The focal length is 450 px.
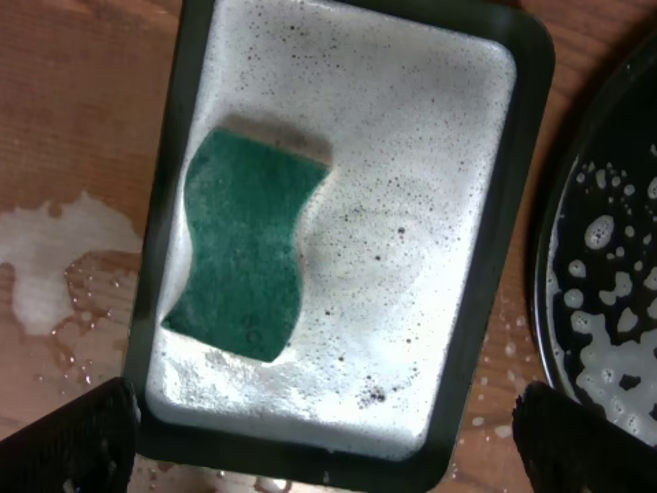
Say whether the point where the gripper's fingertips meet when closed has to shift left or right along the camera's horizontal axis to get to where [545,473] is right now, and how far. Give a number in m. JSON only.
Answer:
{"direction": "right", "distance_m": 0.043}

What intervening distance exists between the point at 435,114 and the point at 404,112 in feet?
0.060

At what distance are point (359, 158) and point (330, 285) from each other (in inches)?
2.99

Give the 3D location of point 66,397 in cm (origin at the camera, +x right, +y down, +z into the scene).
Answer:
(-16.3, 9.4, 27.3)

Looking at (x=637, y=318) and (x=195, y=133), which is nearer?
(x=195, y=133)

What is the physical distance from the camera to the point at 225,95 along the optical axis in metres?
0.246

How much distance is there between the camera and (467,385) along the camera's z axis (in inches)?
10.45

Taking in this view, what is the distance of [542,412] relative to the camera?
0.085 meters

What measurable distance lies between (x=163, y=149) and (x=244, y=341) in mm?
109

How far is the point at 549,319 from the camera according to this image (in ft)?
0.916

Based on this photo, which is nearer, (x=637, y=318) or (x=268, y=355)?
(x=268, y=355)

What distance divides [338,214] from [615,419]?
0.756 ft

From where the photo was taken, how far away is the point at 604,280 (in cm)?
28.0

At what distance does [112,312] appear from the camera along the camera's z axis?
26.8cm

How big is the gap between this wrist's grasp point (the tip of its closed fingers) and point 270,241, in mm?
152

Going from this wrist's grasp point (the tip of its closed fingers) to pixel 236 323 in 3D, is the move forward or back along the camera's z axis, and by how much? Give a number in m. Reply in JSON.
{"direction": "forward", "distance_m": 0.143}

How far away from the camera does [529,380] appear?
0.291 m

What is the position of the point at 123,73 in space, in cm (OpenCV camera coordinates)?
(-11.6, -9.8, 25.0)

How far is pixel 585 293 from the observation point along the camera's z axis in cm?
28.0

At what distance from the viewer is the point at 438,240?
10.40 inches

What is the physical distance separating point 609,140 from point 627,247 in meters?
0.068

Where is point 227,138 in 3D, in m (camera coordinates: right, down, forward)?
(-0.051, -0.055, 0.227)

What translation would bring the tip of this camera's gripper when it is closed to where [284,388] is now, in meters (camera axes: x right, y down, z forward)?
(-0.026, 0.052, 0.175)

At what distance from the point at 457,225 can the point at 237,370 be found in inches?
6.20
